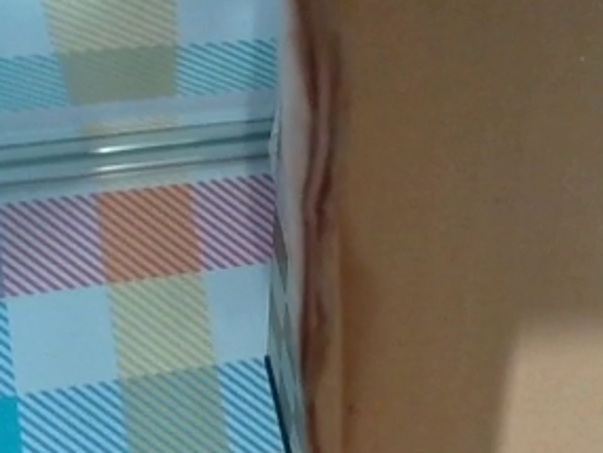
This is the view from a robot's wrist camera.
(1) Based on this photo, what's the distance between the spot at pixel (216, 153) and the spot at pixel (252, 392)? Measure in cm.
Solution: Roughly 22.6 centimetres.
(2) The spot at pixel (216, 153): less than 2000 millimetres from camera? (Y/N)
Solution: Y.
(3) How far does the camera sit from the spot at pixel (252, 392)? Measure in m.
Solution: 0.745 metres, roughly.
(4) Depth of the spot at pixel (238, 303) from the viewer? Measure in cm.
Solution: 76.8 centimetres or so.
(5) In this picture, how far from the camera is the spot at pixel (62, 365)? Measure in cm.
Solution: That's 72.8 centimetres.
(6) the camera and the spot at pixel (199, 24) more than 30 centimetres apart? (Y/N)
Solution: Y.
